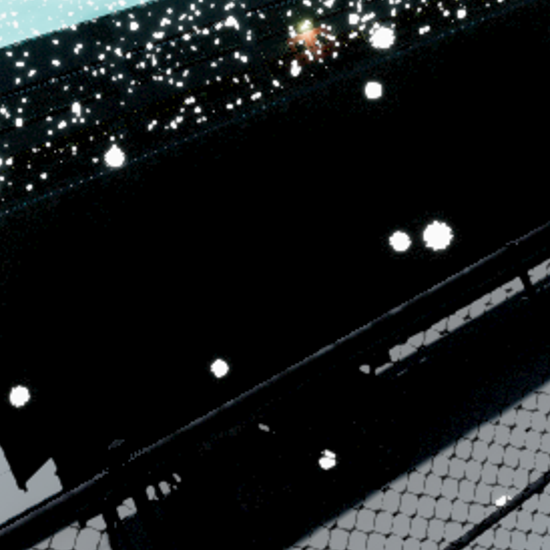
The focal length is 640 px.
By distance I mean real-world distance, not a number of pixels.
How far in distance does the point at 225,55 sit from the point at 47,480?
102 ft

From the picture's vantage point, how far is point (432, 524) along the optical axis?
19.4 ft

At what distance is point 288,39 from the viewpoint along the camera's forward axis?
37.8 metres

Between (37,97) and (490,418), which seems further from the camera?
(37,97)

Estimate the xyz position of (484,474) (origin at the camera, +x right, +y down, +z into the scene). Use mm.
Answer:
(1864, 1711, 6268)

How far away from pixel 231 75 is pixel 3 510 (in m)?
31.2

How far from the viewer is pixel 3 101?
32.3 meters

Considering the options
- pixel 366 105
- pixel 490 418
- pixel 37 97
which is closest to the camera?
pixel 366 105

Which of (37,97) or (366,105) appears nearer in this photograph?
(366,105)

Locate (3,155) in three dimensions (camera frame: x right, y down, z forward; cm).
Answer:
(-1431, -648, 3225)

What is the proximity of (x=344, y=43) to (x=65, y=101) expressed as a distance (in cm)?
1602

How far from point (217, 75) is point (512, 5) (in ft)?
101

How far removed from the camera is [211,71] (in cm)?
3616

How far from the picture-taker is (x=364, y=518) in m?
6.38

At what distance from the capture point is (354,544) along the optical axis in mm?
6065

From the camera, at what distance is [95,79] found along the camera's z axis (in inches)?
1337

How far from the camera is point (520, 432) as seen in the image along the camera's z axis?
666 cm

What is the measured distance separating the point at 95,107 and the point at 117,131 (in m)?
1.78

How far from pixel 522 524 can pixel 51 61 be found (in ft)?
111

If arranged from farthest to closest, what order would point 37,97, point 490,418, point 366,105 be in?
point 37,97 > point 490,418 > point 366,105

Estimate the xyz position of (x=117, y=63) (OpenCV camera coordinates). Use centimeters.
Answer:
(-888, -1206, 3404)

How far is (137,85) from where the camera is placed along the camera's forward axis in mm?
34659
